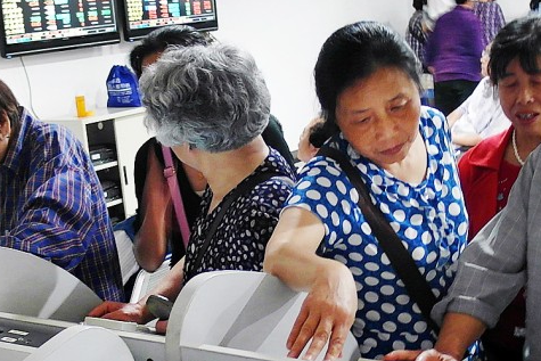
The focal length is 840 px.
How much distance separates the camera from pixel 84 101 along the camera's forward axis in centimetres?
561

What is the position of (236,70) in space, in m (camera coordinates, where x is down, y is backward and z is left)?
(-0.26, -1.99, 0.08)

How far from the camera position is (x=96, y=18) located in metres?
5.73

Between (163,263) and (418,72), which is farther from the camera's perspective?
(163,263)

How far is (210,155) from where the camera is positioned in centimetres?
202

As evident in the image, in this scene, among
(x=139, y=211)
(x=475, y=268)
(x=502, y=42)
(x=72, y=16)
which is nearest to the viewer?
(x=475, y=268)

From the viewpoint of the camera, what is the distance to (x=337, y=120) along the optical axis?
1725mm

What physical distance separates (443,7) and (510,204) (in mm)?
7679

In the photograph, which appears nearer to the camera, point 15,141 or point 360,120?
point 360,120

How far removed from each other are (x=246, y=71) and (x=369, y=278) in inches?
24.9

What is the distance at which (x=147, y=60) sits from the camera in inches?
116

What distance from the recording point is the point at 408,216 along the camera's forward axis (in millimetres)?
1695

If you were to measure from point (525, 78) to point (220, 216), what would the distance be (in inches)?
30.3

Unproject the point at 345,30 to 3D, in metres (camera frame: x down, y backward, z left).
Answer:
(-0.30, -1.69, -0.15)

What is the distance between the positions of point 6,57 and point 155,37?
2.55 meters

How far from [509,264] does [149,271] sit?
1.52 meters

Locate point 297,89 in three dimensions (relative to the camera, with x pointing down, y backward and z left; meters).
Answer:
(-0.86, -8.04, -0.26)

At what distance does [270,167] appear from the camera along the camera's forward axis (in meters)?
2.00

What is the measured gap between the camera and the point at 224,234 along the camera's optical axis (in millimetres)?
1911

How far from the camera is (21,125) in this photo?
7.56ft

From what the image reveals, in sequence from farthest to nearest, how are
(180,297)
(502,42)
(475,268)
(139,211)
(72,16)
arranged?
(72,16)
(139,211)
(502,42)
(475,268)
(180,297)

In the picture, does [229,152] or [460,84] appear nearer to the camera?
[229,152]

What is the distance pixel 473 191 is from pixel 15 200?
1233mm
